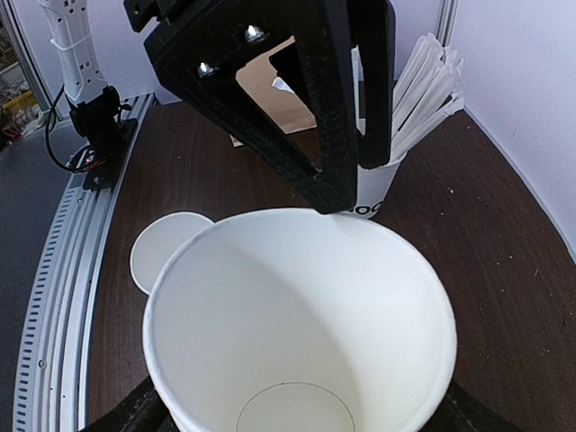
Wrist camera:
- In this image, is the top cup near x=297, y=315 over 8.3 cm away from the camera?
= Yes.
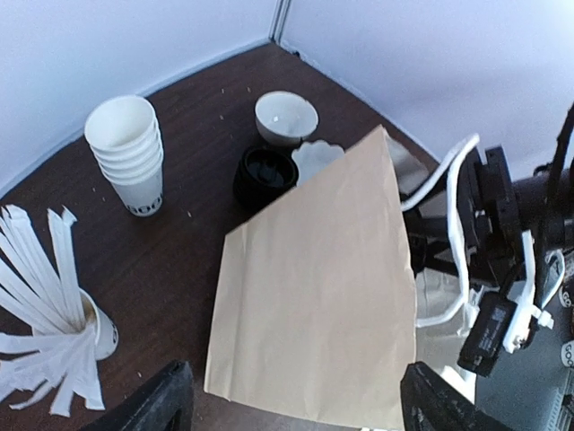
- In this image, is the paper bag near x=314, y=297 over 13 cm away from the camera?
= Yes.
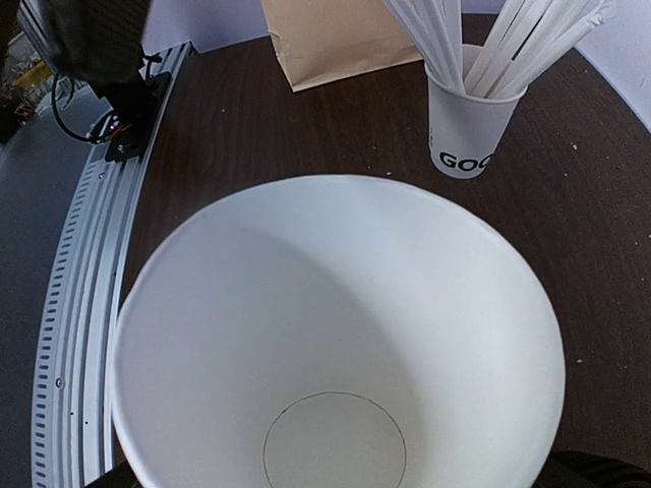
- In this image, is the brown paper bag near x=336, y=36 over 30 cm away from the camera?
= Yes.
